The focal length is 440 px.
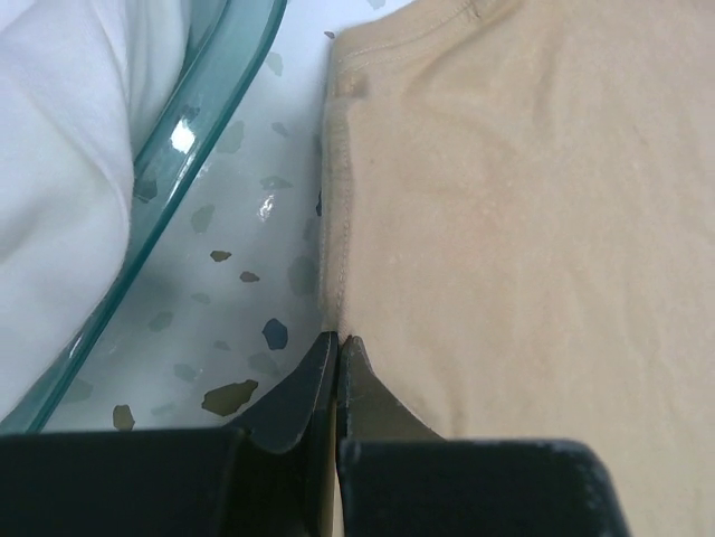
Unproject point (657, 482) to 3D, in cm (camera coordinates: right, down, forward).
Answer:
(22.4, 16.1, 32.9)

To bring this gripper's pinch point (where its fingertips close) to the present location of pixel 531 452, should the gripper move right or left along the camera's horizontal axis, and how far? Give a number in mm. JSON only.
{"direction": "right", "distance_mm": 21}

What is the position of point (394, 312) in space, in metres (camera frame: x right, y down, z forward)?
(0.016, 0.021, 0.231)

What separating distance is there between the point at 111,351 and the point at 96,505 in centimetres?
18.1

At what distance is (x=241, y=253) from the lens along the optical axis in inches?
7.93

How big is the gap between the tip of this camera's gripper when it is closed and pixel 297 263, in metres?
0.074

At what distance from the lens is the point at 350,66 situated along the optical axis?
20.8 centimetres

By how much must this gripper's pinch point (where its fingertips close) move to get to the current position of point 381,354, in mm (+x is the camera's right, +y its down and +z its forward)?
(17, 19, 81)

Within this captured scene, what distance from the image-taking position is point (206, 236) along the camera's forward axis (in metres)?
0.195

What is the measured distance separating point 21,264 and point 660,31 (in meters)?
0.366

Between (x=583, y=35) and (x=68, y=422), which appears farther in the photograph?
(x=583, y=35)

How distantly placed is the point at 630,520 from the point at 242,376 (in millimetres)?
312

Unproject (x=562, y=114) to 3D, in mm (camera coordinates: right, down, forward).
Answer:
(118, -94, 259)

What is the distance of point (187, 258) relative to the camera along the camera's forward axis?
0.633 ft

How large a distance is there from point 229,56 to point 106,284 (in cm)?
13.2

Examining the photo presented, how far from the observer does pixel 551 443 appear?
0.033 m

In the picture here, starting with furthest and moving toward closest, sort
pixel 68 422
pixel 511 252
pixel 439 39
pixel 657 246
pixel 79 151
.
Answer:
pixel 657 246
pixel 511 252
pixel 439 39
pixel 68 422
pixel 79 151

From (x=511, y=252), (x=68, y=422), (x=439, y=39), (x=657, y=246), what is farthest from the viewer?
(x=657, y=246)

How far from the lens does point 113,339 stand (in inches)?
7.29

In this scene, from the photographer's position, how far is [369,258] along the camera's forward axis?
22.2 cm

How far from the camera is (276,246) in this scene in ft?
0.679

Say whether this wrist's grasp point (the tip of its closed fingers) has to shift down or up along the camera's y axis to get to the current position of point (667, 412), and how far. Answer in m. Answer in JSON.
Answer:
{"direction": "down", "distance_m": 0.082}

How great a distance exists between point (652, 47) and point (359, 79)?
0.212 meters

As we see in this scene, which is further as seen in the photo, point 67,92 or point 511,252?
point 511,252

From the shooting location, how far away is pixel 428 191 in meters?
0.231

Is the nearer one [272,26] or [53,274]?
[53,274]

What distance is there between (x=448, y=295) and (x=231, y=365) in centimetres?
11.9
